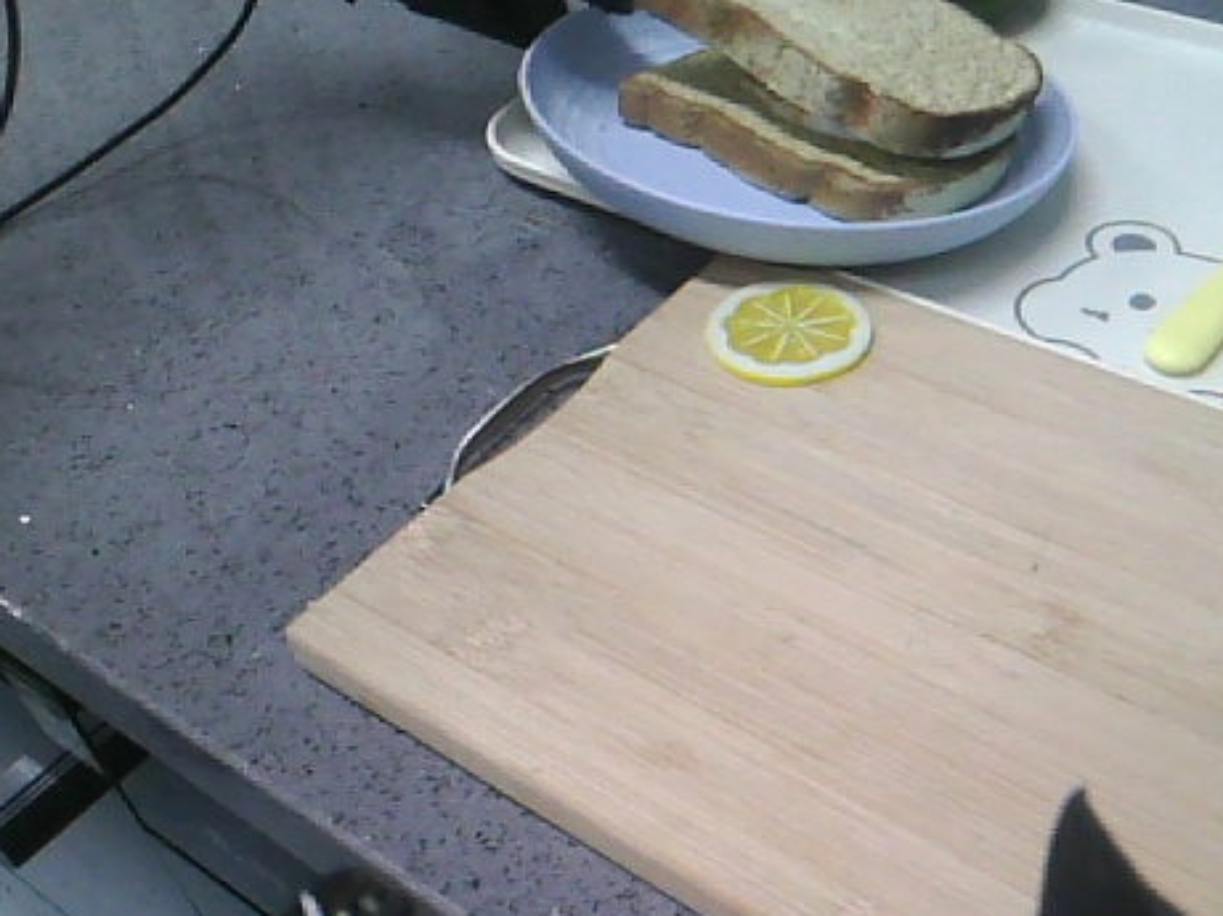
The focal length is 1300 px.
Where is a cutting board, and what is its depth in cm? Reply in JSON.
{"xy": [807, 646], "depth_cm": 36.8}
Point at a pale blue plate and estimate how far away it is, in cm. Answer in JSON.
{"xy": [688, 208], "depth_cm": 46.8}
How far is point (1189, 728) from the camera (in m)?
0.345
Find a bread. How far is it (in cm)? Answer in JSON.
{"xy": [701, 102], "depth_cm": 53.2}
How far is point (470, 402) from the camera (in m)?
0.471
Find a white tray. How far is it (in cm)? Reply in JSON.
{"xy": [1203, 115], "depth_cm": 58.3}
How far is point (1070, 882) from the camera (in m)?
0.105
